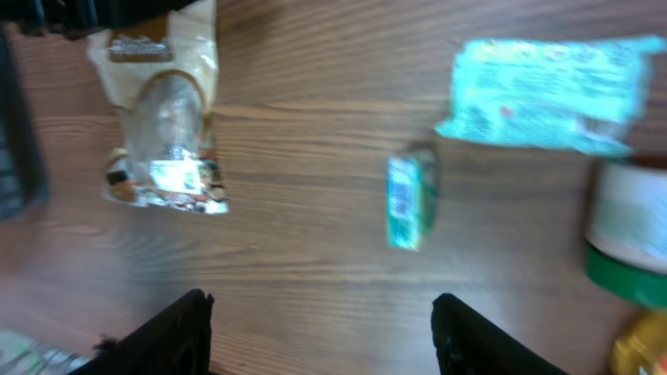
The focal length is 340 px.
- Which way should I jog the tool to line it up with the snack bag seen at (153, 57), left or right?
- Left.
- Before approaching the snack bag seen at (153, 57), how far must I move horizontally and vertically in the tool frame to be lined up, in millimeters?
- 185 mm left, 48 mm up.
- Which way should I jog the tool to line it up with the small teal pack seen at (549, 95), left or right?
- Right.
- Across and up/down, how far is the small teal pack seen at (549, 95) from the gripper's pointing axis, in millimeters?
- 150 mm right, 32 mm up.
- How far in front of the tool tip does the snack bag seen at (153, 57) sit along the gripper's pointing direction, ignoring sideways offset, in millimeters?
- 297 mm.
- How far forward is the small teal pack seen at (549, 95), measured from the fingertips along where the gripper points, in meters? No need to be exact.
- 0.17 m.
